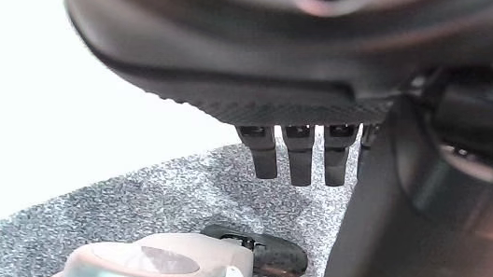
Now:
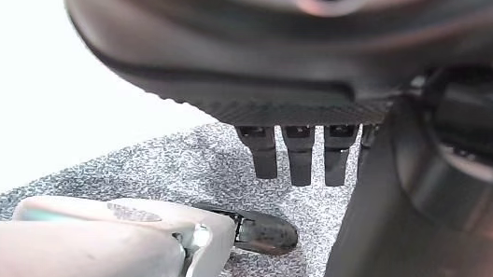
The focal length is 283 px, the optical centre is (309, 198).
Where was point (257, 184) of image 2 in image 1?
[270, 207]
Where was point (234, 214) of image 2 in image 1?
[247, 239]
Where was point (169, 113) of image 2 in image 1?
[187, 135]
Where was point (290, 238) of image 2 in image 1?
[301, 263]
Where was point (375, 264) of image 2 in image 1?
on the gripper
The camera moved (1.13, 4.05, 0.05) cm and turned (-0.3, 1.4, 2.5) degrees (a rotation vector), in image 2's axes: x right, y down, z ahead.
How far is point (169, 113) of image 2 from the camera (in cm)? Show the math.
Same point in image 1: (187, 135)
Lens distortion: small
With the camera's turn undone = (187, 135) rotated by (0.3, -1.4, -2.5) degrees = (176, 138)
Disparity in y = 138 - 113 = 25 px
Pixels from centre = 138 - 198 = -60 px
Depth = (focal length * move down - pixels from centre * move ahead) / disparity = (283 * 4.05 - (-60) * 0.05) / 25 = (1146.15 - (-3)) / 25 = 1149.15 / 25 = 46.0 cm
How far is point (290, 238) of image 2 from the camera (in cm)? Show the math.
Same point in image 1: (301, 263)
Lens distortion: small
With the camera's turn undone = (301, 263) rotated by (0.3, -1.4, -2.5) degrees = (297, 262)
Disparity in y = 262 - 238 = 24 px
Pixels from centre = 262 - 198 = 64 px
Depth = (focal length * move down - pixels from centre * move ahead) / disparity = (283 * 4.05 - 64 * 0.05) / 24 = (1146.15 - 3.2) / 24 = 1142.95 / 24 = 47.6 cm
